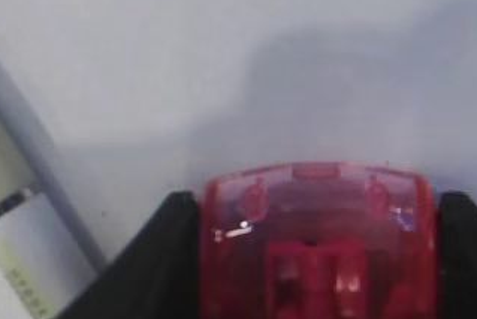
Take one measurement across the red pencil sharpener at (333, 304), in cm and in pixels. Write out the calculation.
Actual size ~ 3.4 cm
Endpoints: (201, 304), (435, 304)
Size in pixels = 435 - 201 = 234 px
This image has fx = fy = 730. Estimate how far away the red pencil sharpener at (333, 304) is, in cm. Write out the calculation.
Depth = focal length * actual size / size in pixels = 730 * 3.4 / 234 = 10.6 cm
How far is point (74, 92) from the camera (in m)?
0.125
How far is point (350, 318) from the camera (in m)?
0.105
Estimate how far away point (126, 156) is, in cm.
12.5
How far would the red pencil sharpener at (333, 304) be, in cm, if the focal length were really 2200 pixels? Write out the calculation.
Depth = focal length * actual size / size in pixels = 2200 * 3.4 / 234 = 32.0 cm
